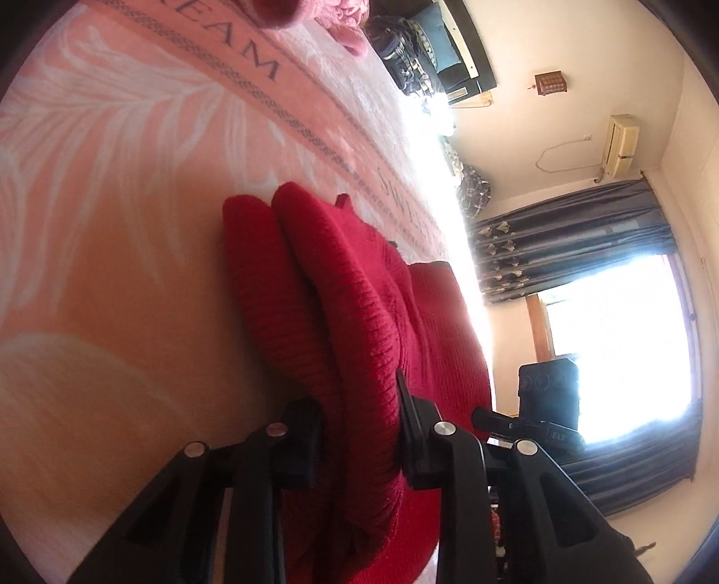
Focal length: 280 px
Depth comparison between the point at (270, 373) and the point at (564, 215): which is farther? the point at (564, 215)
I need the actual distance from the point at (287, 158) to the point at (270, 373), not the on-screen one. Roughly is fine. approx. 14 cm
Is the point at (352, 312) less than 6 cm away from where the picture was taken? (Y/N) N
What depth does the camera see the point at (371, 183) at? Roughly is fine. approx. 28 cm
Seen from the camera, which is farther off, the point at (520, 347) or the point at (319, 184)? the point at (520, 347)
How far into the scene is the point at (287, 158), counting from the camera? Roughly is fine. approx. 16 cm
